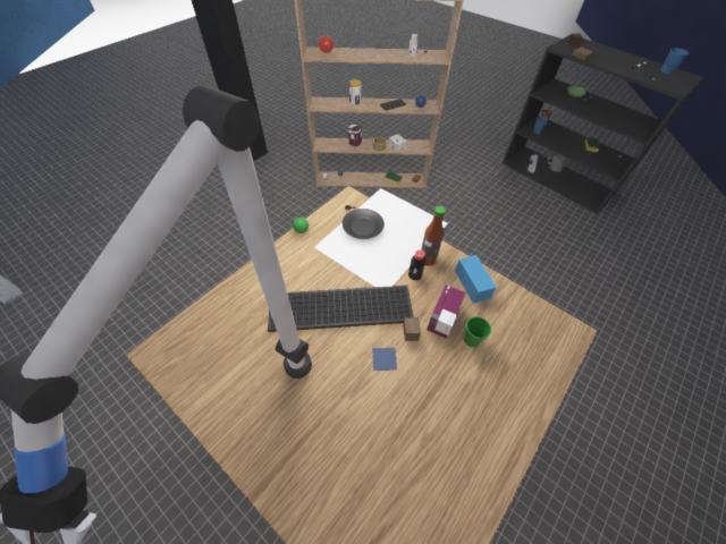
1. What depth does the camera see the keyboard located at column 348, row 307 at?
109.3cm
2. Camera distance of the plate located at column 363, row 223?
131.6cm
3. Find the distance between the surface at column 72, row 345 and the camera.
40.3cm
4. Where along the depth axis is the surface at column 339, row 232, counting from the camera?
129.4cm
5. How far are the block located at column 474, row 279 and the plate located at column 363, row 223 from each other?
44.8cm
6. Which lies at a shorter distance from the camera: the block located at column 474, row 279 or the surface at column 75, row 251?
the block located at column 474, row 279
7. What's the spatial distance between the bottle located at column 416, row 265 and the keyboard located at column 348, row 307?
24.7cm
